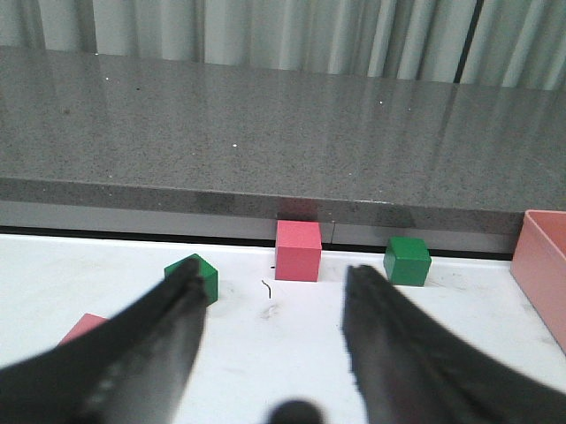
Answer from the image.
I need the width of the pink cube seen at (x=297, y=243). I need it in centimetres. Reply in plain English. The real width of the pink cube seen at (x=297, y=243) is roughly 6 centimeters.
